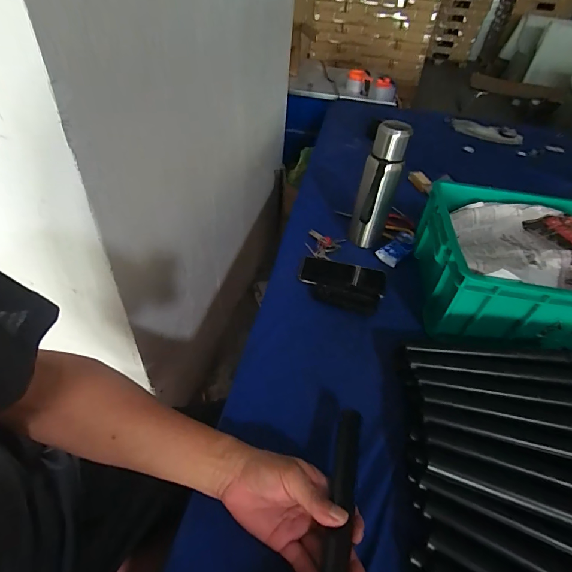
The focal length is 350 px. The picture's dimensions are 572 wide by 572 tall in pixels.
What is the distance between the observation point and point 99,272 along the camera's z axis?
24.90 inches

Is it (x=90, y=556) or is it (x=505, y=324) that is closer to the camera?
(x=90, y=556)

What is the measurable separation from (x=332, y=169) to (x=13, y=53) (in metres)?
0.74

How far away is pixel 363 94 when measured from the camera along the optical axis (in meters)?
1.59

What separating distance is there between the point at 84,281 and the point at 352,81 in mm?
1489

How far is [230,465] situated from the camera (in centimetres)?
36.4

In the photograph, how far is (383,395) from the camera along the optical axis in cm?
48.0

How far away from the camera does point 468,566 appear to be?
0.33 meters

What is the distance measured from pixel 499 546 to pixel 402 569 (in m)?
0.10

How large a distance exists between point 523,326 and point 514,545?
0.30 m

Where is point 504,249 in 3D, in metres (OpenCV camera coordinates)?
(0.355, -0.060, 0.572)

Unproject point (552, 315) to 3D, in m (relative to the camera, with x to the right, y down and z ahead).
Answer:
(0.380, 0.042, 0.503)

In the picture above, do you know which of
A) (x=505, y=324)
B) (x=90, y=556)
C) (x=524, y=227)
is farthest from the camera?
(x=524, y=227)

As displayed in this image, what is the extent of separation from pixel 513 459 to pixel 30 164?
2.400ft

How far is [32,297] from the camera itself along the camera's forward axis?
28.3 centimetres

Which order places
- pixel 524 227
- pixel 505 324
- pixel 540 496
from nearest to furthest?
pixel 540 496 → pixel 505 324 → pixel 524 227

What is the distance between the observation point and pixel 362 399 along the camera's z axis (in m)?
0.48

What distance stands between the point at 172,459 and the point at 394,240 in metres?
0.59

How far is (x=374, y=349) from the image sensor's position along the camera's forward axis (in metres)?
0.54

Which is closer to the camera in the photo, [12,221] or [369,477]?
[369,477]

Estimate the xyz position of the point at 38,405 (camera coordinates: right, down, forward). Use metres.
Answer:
(-0.234, 0.113, 0.327)

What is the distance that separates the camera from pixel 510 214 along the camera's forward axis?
0.65m

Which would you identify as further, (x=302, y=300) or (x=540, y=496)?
(x=302, y=300)
